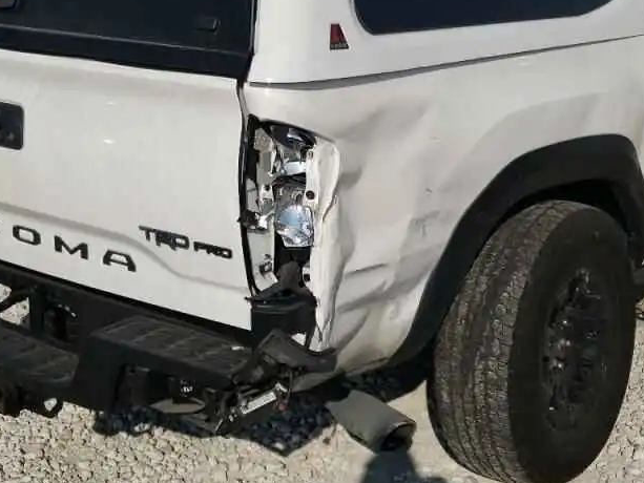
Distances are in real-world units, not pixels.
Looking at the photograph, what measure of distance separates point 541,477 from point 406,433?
64cm

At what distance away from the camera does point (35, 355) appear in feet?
9.45

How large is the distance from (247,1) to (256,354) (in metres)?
0.84

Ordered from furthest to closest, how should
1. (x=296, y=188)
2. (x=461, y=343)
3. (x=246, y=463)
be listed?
(x=246, y=463) > (x=461, y=343) > (x=296, y=188)

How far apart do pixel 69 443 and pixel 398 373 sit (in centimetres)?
133

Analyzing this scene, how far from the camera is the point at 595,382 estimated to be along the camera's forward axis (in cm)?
335

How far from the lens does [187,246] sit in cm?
247

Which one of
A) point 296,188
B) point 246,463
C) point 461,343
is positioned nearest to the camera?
point 296,188

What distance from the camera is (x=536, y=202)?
3.21 meters

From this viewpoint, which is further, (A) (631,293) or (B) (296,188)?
(A) (631,293)

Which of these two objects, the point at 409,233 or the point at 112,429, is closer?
the point at 409,233

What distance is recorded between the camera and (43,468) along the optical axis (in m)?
3.49

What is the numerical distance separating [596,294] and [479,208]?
0.73m

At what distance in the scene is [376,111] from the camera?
2413 millimetres

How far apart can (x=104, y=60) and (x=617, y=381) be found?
2057mm

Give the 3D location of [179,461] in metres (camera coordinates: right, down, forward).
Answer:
(-0.50, 0.77, 3.53)

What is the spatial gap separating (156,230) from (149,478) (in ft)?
4.10

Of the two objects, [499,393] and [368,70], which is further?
[499,393]

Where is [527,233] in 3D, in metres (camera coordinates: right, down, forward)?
(0.62, -0.03, 3.00)

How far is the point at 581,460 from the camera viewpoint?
3311mm

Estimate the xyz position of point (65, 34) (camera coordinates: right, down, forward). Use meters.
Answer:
(-0.69, -0.56, 2.63)

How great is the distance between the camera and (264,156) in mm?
2349

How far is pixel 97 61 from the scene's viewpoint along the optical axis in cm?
252
